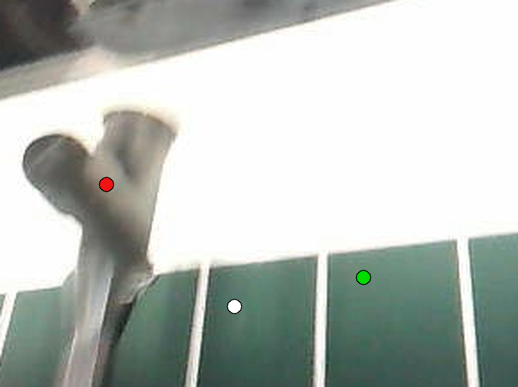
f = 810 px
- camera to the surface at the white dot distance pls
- Around 48 centimetres
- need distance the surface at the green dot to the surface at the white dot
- Around 8 centimetres
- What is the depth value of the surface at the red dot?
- Around 40 centimetres
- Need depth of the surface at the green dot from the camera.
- Around 46 centimetres
